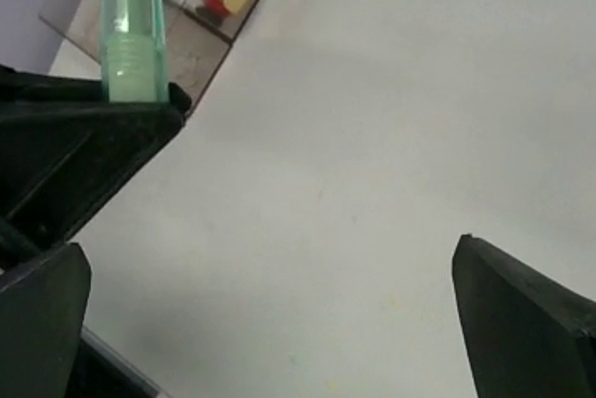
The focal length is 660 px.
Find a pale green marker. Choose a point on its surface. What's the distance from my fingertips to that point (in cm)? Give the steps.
Where the fingertips would meet: at (269, 256), depth ≈ 14.9 cm
Pale green marker: at (132, 10), depth ≈ 25.1 cm
Ahead = object depth − fingertip depth = 25.1 − 14.9 = 10.2 cm
Right of the fingertips ≈ -5.6 cm
Down from the fingertips ≈ -8.1 cm
Straight-line distance = √(ahead² + right² + down²) = √(10.2² + (-5.6)² + (-8.1)²) = 14.2 cm
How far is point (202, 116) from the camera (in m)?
0.57
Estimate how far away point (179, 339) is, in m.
0.51
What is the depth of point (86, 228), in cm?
61.6
